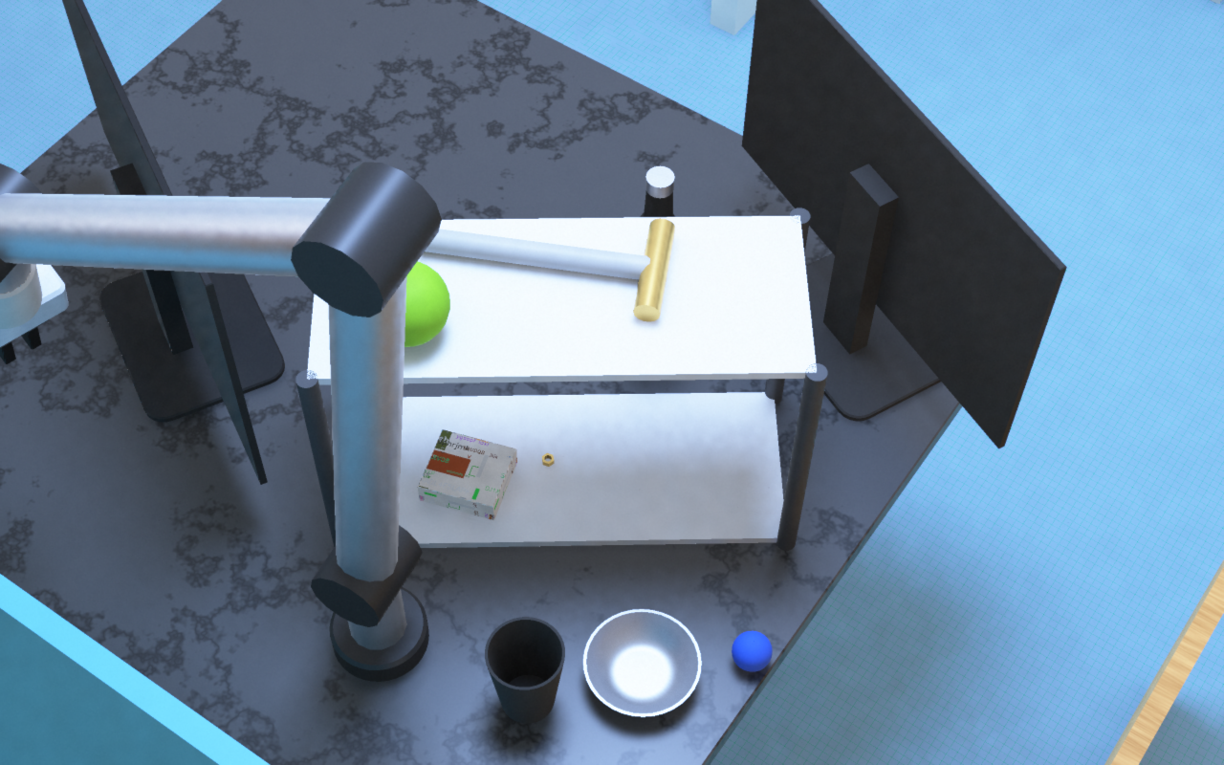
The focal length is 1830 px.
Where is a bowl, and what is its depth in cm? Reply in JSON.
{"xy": [642, 663], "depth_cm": 193.5}
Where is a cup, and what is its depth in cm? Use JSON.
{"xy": [525, 666], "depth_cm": 191.3}
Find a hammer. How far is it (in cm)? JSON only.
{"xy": [578, 259], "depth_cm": 180.0}
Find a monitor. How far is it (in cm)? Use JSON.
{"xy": [162, 319], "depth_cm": 209.1}
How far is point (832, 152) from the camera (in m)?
2.038
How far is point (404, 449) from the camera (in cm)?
207.6
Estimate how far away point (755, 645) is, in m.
1.905
